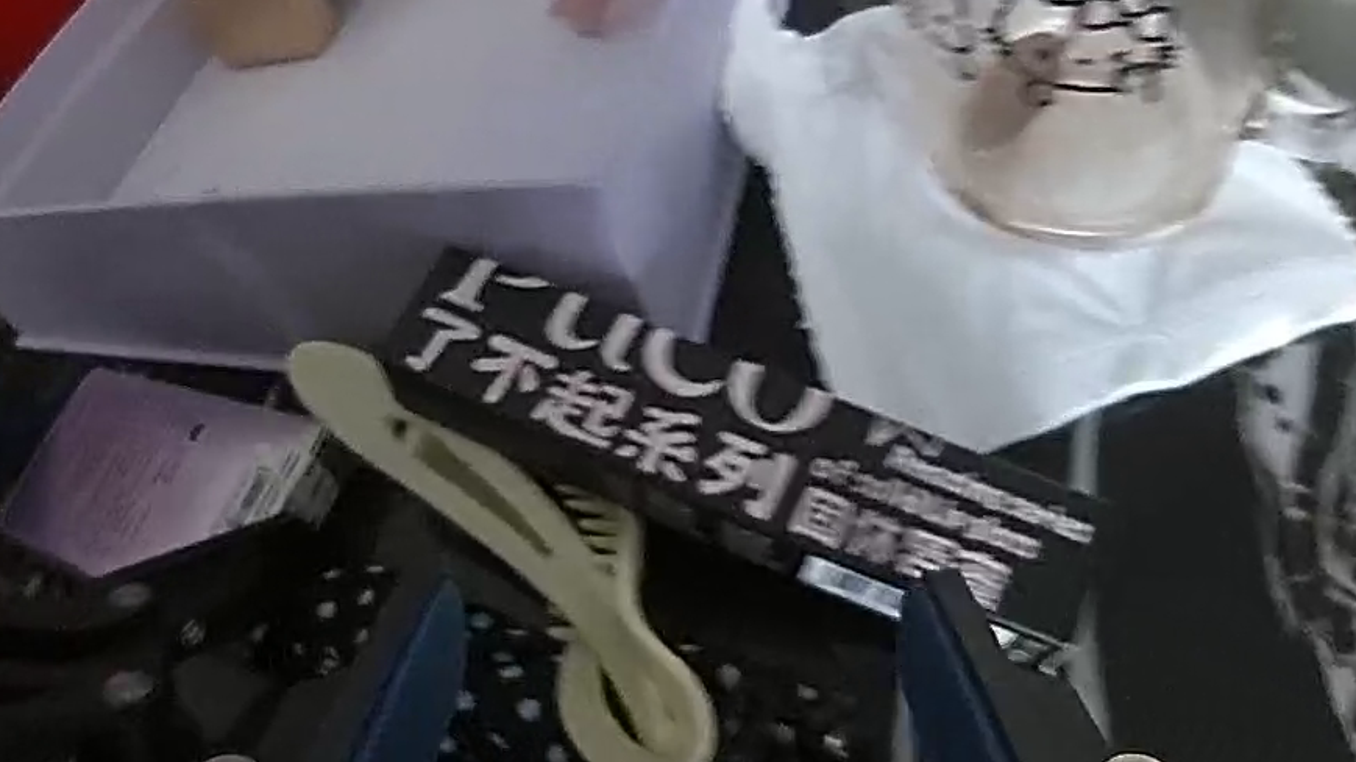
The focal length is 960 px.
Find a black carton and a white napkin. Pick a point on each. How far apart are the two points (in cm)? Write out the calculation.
Black carton: pixel (748, 455), depth ≈ 14.0 cm
White napkin: pixel (1089, 313), depth ≈ 17.4 cm
Gap in the image plane ≈ 7.2 cm
Depth gap = 17.4 - 14.0 = 3.4 cm
Straight-line distance = √(gap in the image plane² + depth gap²) = √(7.2² + 3.4²) = 8.0 cm
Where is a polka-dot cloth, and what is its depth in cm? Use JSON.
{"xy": [780, 758], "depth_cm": 13.4}
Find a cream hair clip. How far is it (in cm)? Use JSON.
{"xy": [515, 500], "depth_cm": 15.6}
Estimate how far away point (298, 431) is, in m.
0.179
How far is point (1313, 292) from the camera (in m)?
0.163
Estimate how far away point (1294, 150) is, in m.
0.158
